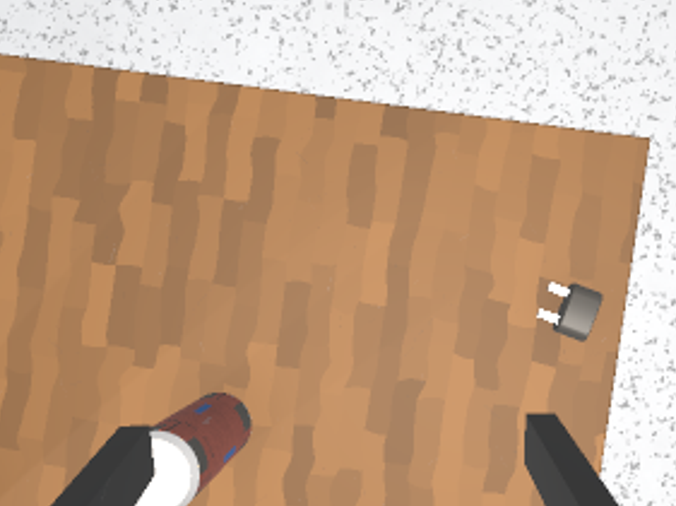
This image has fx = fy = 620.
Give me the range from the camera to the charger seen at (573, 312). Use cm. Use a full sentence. The range from the camera to the charger seen at (573, 312) is 46.2 centimeters.
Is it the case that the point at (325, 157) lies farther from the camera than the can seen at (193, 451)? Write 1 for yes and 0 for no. 1
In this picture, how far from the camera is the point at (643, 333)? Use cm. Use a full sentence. The point at (643, 333) has a depth from the camera of 105.9 centimeters.
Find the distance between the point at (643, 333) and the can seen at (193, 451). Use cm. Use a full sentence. The vector from the point at (643, 333) to the can seen at (193, 451) has a length of 92.4 centimeters.
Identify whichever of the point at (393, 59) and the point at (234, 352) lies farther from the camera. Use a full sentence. In this photo, of the point at (393, 59) and the point at (234, 352), the more distant one is the point at (393, 59).
